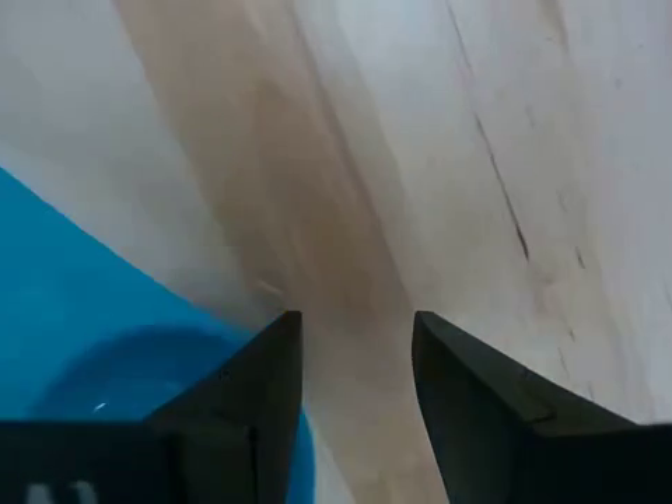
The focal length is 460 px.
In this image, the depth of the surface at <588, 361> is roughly 12.5 cm.
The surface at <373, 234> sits 11.2 cm from the camera.
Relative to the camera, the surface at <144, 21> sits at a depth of 9.5 cm.
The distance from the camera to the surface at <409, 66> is 10.1 cm.
